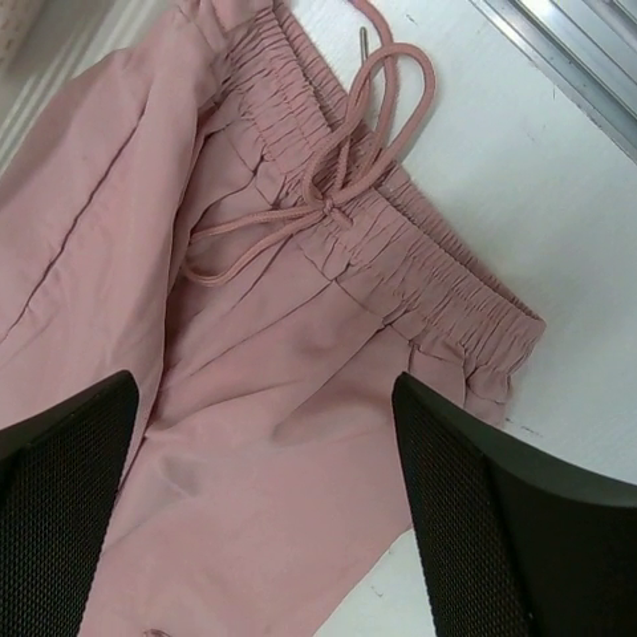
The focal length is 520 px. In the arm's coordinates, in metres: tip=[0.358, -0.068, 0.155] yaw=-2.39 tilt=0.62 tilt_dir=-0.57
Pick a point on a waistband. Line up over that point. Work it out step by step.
Waistband: pixel (417, 266)
Where the gripper would land: (316, 289)
Offset right in the picture: about 0.051 m
Offset up in the picture: about 0.013 m
Picture right, in the arm's axes = (cos(yaw), sin(yaw)) = (cos(-2.39), sin(-2.39)) = (-0.731, -0.683)
Picture up, in the arm's axes = (-sin(yaw), cos(yaw)) = (0.683, -0.731)
Move = offset right * picture right + offset up * picture up = 0.051 * (-0.731, -0.683) + 0.013 * (0.683, -0.731) = (-0.028, -0.044) m
Target = tip + move = (0.358, -0.068) + (-0.028, -0.044) = (0.330, -0.112) m
Distance to move = sqrt((-0.028)^2 + (-0.044)^2) = 0.052 m
Lined up already (within 0.02 m)? 0.052 >= 0.02, so no
